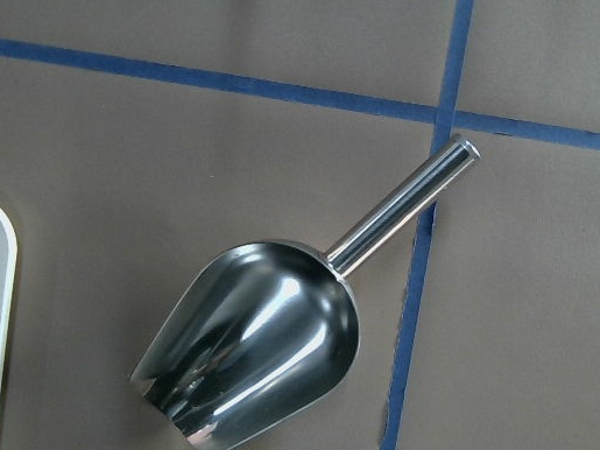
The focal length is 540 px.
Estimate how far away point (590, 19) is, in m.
0.321
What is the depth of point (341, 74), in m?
0.323
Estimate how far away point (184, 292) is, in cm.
33.4
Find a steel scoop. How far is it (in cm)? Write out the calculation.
Location: (260, 337)
Edges: (174, 422), (460, 136)
Size in pixels = √((460 - 174)² + (422 - 136)²) = 404 px
Real size ≈ 23.2 cm
Distance from the camera = focal length × real size / size in pixels = 540 × 23.2 / 404 = 31.0 cm
